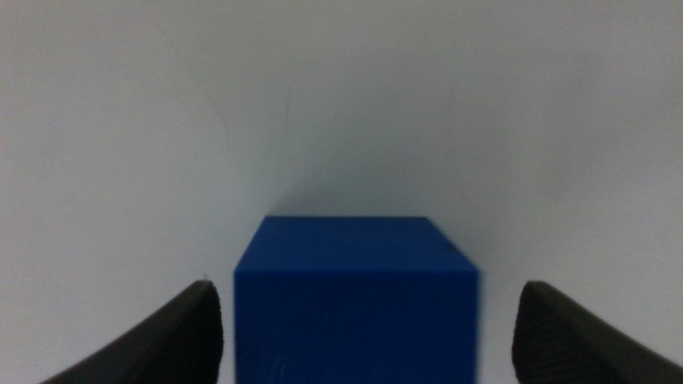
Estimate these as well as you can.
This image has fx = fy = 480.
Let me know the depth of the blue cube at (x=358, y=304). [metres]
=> 0.095 m
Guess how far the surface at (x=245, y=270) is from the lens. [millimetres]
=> 94 mm
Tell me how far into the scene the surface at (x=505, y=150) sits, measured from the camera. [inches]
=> 5.8 in
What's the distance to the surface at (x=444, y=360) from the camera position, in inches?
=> 3.8 in
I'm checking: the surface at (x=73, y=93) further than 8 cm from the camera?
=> Yep
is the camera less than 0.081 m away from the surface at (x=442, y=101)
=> Nope
